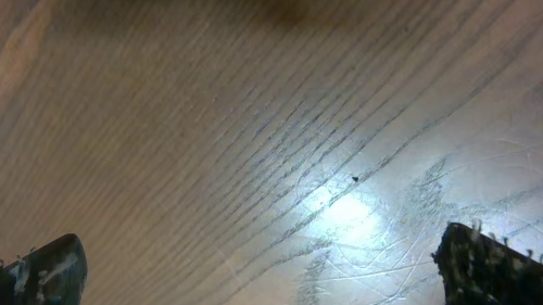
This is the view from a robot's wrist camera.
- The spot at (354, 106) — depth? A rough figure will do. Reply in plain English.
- The depth is 17 centimetres.
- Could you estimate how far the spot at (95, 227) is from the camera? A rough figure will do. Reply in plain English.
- 20 centimetres, roughly.
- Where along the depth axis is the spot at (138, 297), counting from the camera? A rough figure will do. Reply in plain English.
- It's about 22 centimetres away.
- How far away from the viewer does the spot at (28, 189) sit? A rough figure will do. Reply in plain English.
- The depth is 20 centimetres.
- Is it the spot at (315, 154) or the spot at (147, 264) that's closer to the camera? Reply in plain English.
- I'd say the spot at (315, 154).
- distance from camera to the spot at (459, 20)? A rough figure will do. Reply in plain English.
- It's roughly 15 centimetres from the lens.
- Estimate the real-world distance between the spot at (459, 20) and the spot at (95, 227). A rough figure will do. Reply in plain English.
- The distance is about 22 centimetres.
